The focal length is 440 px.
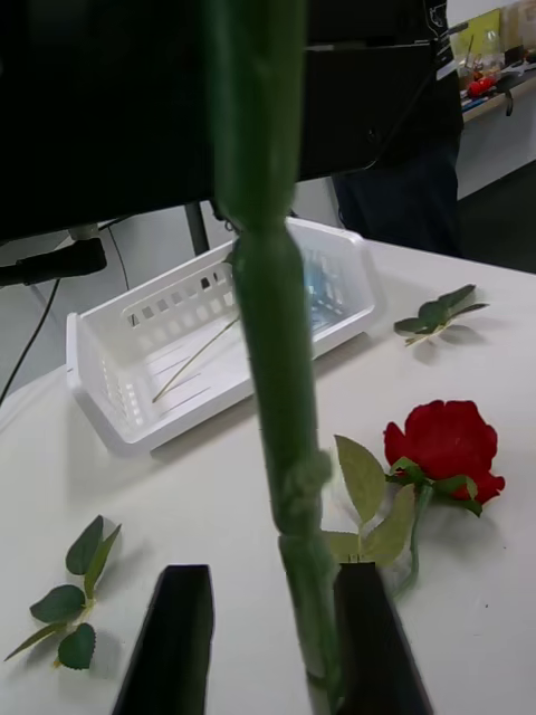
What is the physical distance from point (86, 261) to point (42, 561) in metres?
0.394

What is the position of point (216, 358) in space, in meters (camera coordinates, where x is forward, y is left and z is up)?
(0.622, 0.065, 0.001)

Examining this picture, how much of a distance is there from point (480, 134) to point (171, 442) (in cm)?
283.9

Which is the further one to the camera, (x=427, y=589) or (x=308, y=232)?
(x=308, y=232)

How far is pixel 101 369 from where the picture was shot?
58.9cm

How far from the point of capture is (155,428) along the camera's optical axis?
0.472 metres

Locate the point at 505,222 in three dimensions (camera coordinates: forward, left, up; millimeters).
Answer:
(2328, -1299, 729)

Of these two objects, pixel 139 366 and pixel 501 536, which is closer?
pixel 501 536

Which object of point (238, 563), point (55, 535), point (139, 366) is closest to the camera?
point (238, 563)

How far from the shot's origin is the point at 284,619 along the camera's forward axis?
30.2 cm

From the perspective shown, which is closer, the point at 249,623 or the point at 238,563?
the point at 249,623

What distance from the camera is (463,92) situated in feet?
5.624

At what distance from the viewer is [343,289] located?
0.578m

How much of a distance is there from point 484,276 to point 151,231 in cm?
178.4

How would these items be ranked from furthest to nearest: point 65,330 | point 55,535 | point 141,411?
point 65,330, point 141,411, point 55,535

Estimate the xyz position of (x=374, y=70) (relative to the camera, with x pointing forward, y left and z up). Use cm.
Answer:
(7.4, -1.9, 4.9)

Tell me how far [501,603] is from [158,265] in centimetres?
209.2

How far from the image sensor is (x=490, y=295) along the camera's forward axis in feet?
1.756

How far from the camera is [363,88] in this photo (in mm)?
74

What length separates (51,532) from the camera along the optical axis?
45.7 centimetres

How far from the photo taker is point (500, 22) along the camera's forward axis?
2.076m

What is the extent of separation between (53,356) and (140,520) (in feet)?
6.098

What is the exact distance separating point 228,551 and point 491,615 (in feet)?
0.641
